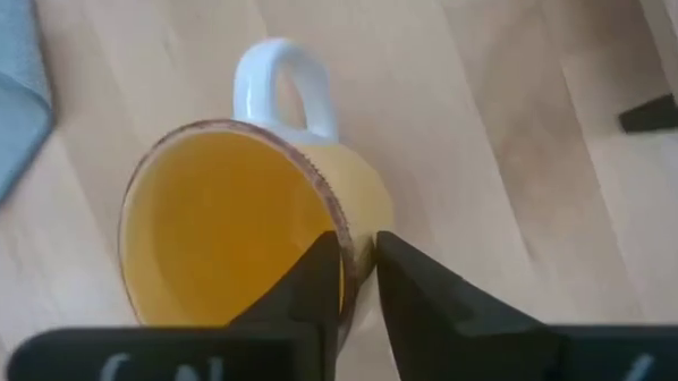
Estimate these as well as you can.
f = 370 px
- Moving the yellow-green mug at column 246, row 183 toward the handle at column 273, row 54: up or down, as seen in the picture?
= up
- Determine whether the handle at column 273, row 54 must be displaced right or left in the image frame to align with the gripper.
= right
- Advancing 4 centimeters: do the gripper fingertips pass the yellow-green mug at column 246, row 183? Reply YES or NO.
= YES
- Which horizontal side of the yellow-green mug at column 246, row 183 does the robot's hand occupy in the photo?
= right
